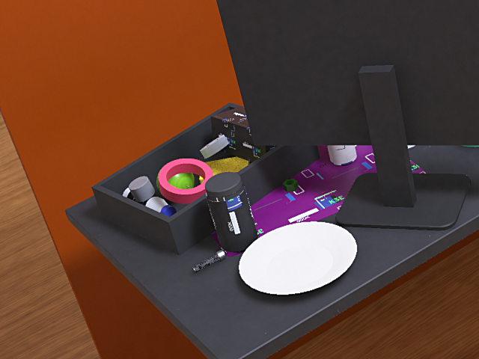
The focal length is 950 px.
Prompt: Of the two, the spot at (x=456, y=86) and the cylinder at (x=141, y=189), which one is farther back?
A. the cylinder at (x=141, y=189) B. the spot at (x=456, y=86)
Response: A

Prompt: Of the two, the spot at (x=89, y=106) and the bolt at (x=209, y=261), which one is farther back?
A. the spot at (x=89, y=106) B. the bolt at (x=209, y=261)
Response: A

Prompt: Give me the depth of the monitor at (x=364, y=93).
A. 3.3 metres B. 1.6 metres
Response: B

Prompt: distance from camera to the spot at (x=11, y=321)?
A. 2.2 metres B. 1.5 metres C. 3.2 metres D. 4.8 metres
Response: C

Prompt: Where along the depth axis is the spot at (x=301, y=274), counting from the camera?
A. 0.5 metres B. 0.7 metres C. 1.1 metres D. 1.6 metres
Response: D

Prompt: Now find how far the monitor at (x=364, y=93) is from the bolt at (x=209, y=261).
A. 0.8 metres B. 0.4 metres
Response: B

